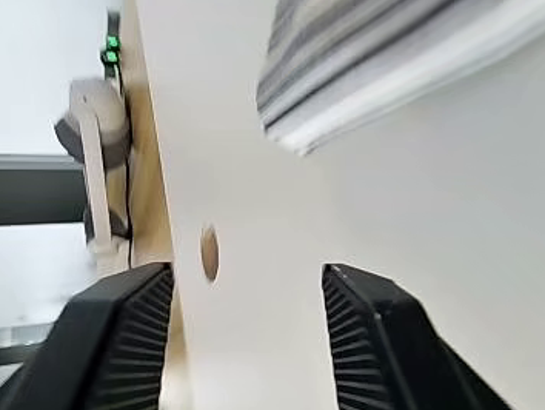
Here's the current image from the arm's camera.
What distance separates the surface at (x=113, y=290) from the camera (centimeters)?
Roughly 7.5 centimeters.

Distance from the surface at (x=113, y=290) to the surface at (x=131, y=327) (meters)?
Roughly 0.008 meters.

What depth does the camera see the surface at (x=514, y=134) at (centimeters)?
Roughly 13.1 centimeters.

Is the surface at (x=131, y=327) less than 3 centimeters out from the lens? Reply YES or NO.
NO.

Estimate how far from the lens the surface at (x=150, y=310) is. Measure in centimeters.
Roughly 8.0 centimeters.

